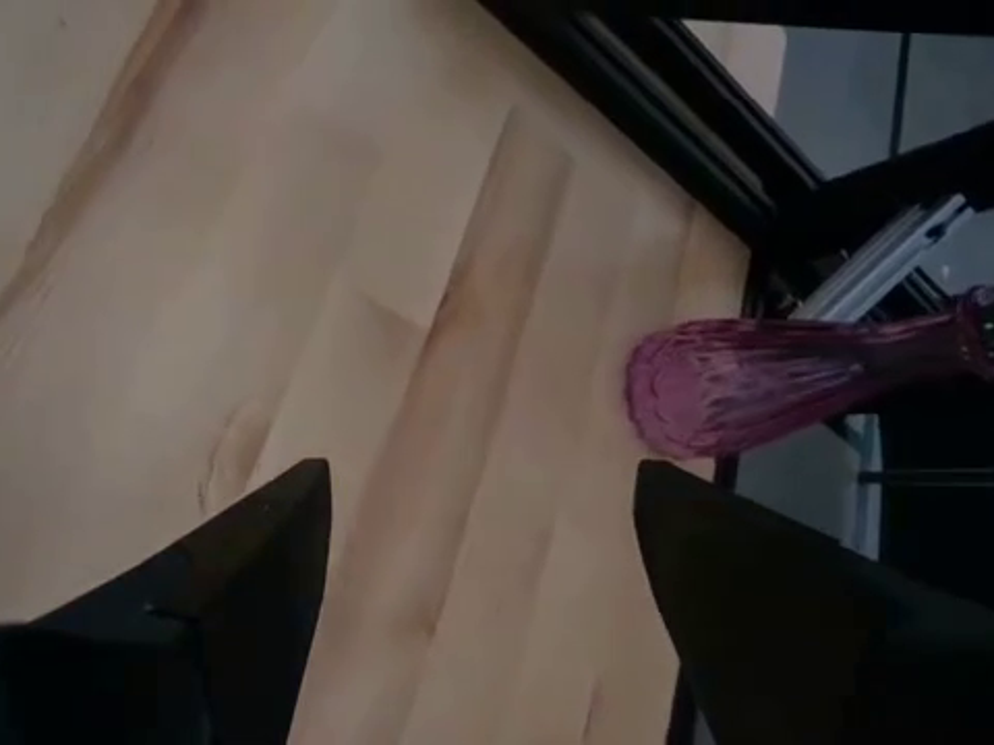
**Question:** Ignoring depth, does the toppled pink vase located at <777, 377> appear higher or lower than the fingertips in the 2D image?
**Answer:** higher

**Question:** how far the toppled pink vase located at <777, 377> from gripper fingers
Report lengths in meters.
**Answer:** 0.230 m

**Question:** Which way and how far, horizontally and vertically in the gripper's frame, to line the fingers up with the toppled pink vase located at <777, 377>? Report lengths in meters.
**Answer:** 0.141 m right, 0.043 m down

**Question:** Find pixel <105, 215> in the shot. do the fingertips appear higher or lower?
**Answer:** lower

